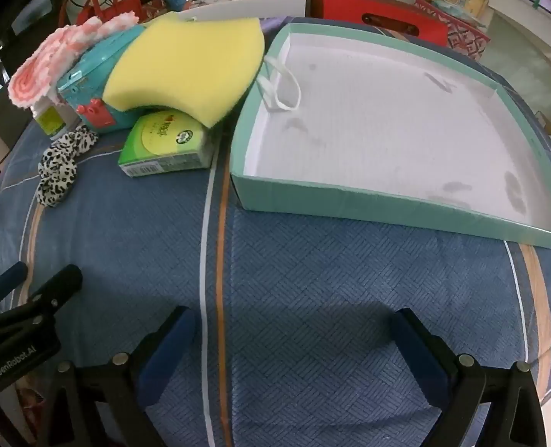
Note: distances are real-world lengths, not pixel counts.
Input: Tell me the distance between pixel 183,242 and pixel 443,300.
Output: 5.7 inches
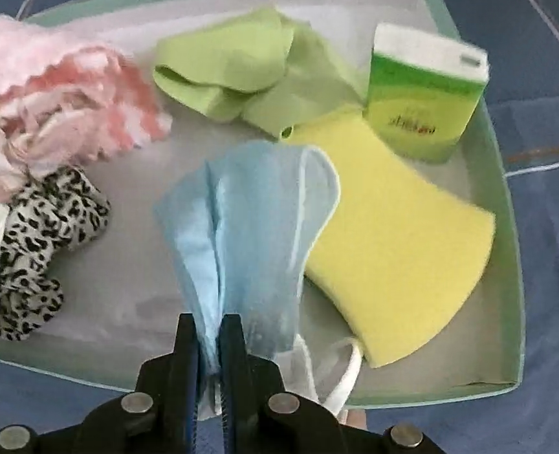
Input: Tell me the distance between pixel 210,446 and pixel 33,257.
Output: 4.6 inches
